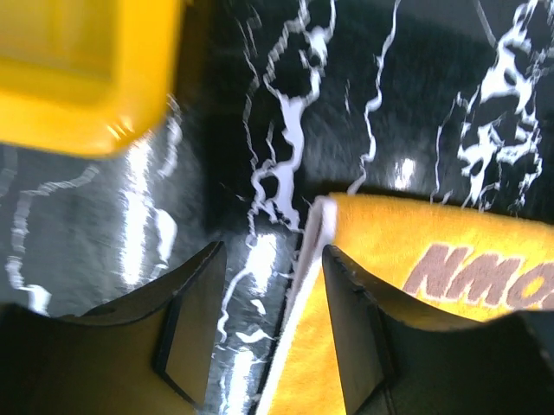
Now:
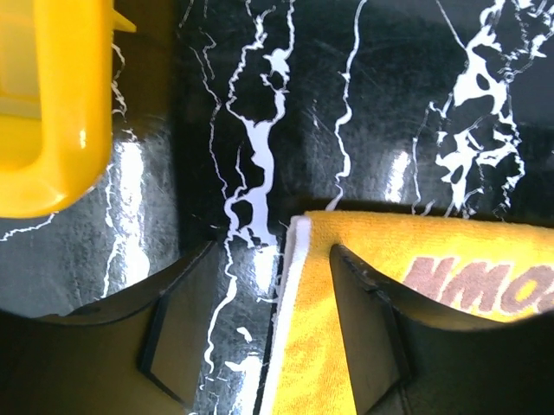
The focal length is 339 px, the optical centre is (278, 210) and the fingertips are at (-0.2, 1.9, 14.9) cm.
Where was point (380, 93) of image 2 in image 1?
[411, 81]
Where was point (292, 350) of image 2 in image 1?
[303, 326]
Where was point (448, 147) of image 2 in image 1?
[471, 139]
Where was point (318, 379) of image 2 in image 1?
[325, 357]
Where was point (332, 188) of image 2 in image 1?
[356, 169]
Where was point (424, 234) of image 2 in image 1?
[442, 221]
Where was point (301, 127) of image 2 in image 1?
[333, 108]
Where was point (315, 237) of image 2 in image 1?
[341, 217]
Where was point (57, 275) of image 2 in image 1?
[89, 231]
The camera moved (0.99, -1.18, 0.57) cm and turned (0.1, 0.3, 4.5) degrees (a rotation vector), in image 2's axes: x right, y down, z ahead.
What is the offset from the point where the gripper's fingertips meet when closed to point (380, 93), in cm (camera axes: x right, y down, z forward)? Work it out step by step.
Same point in image 1: (411, 81)
Lens distortion: small
Without the rotation = (411, 81) rotated by (-0.1, -0.3, -4.5) degrees = (398, 72)
Parallax in y = 72 - 93 = -21 px
Pixels from centre = 72 - 210 = -138 px
Depth = (focal length · move down - pixels from centre · move ahead) / parallax = (339 · (-1.18) - (-138) · 0.57) / (-21) = (-400.02 - (-78.66)) / (-21) = -321.36 / (-21) = 15.3 cm
Right of the camera = (x - centre x) · depth / focal length = (380 - 278) · 15.3 / 339 = 4.6 cm
Down from the camera = (y - centre y) · depth / focal length = (93 - 210) · 15.3 / 339 = -5.3 cm
Offset = (right, down, depth) - fingertips = (4.6, -5.3, 15.3) - (-0.2, 1.9, 14.9) = (4.8, -7.2, 0.4) cm
Would the fingertips close on that exact spot? no
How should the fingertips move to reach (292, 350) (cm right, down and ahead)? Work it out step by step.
Same point in image 1: (303, 326)
Lens distortion: small
Without the rotation = (303, 326) rotated by (-0.1, -0.3, -4.5) degrees = (310, 324)
Parallax in y = 324 - 350 = -26 px
Pixels from centre = 324 - 210 = 114 px
Depth = (focal length · move down - pixels from centre · move ahead) / parallax = (339 · (-1.18) - 114 · 0.57) / (-26) = (-400.02 - 64.98) / (-26) = -465 / (-26) = 17.9 cm
Right of the camera = (x - centre x) · depth / focal length = (292 - 278) · 17.9 / 339 = 0.7 cm
Down from the camera = (y - centre y) · depth / focal length = (350 - 210) · 17.9 / 339 = 7.4 cm
Offset = (right, down, depth) - fingertips = (0.7, 7.4, 17.9) - (-0.2, 1.9, 14.9) = (0.9, 5.5, 3.0) cm
Would the fingertips close on that exact spot? no
